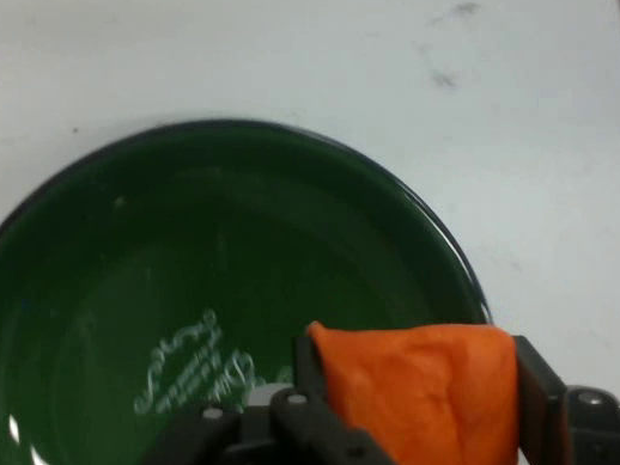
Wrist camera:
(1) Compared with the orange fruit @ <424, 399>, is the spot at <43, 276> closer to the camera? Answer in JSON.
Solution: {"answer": false}
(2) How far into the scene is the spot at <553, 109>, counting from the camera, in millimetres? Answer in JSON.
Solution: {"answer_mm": 357}
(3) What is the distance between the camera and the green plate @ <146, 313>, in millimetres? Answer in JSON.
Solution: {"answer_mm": 322}
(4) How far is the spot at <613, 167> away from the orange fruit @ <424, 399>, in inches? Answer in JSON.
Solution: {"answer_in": 9.3}
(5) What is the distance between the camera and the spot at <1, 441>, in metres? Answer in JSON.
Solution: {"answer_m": 0.297}
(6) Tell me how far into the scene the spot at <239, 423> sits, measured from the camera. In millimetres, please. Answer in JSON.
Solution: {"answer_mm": 131}
